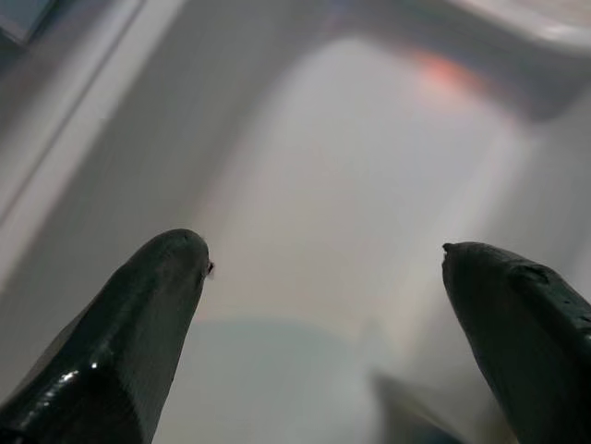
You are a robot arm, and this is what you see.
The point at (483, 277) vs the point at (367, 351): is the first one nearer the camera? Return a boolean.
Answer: true
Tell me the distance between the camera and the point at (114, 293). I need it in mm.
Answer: 66
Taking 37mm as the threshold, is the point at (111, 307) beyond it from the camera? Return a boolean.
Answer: true
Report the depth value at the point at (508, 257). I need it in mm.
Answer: 81
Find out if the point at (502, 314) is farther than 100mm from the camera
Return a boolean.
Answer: false
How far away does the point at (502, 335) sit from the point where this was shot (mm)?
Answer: 76
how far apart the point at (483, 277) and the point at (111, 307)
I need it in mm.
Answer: 76
